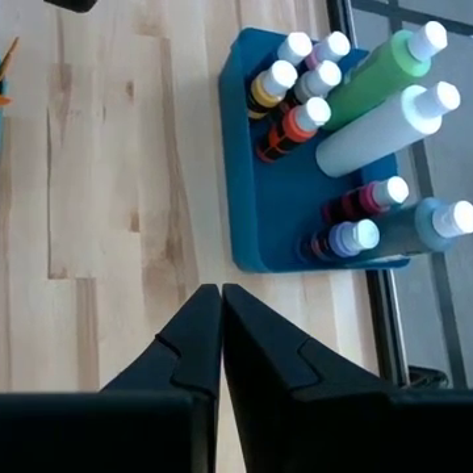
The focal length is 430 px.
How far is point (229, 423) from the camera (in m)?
0.417
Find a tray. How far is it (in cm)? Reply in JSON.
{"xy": [279, 191], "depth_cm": 49.0}
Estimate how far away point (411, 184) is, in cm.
172.9
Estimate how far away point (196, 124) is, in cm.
47.1
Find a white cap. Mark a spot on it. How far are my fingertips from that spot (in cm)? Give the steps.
Where the fingertips would meet: at (230, 306), depth ≈ 10.9 cm
White cap: at (455, 217), depth ≈ 34.8 cm
Forward = object depth − fingertip depth = 34.8 − 10.9 = 23.9 cm
Right of the fingertips ≈ 20.8 cm
Down from the fingertips ≈ -3.2 cm
Distance = √(forward² + right² + down²) = √(23.9² + 20.8² + (-3.2)²) = 31.8 cm
